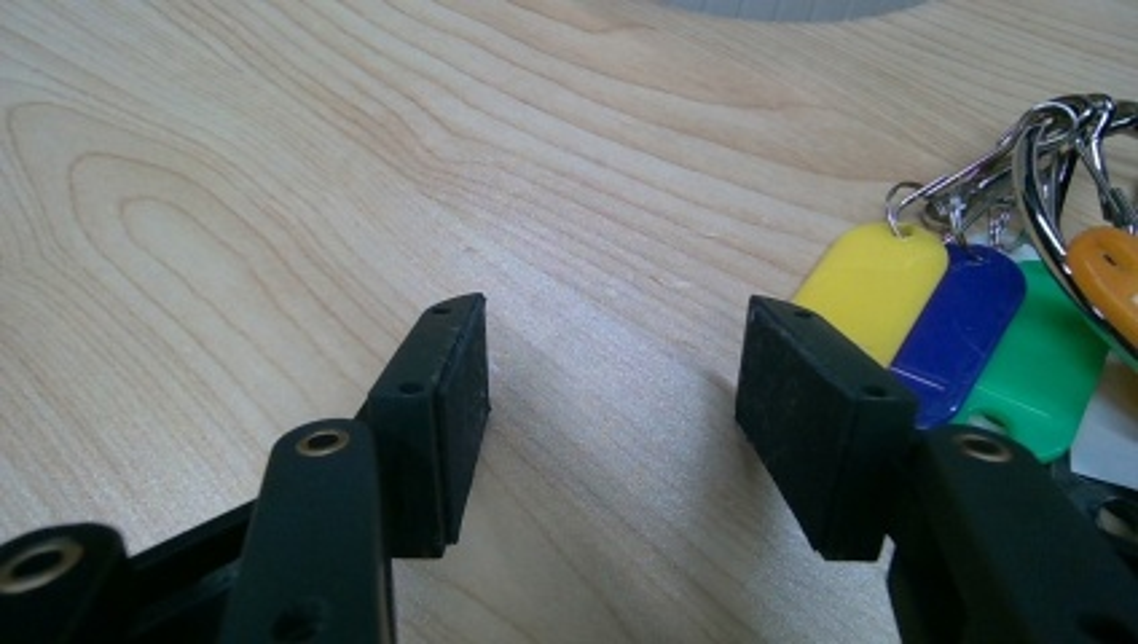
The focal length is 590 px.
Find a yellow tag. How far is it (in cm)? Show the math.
Pixel: (868, 288)
Opposite edges: (833, 246), (921, 309)
Span in pixels = √((921 − 833)² + (309 − 246)²) = 108 px
Physical span ≈ 2.1 cm
Depth = focal length × physical span / span in pixels = 590 × 2.1 / 108 = 11.5 cm
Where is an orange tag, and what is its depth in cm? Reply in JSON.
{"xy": [1104, 248], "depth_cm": 9.6}
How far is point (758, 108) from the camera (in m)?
0.149
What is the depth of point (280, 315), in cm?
11.9
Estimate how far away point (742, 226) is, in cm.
13.0
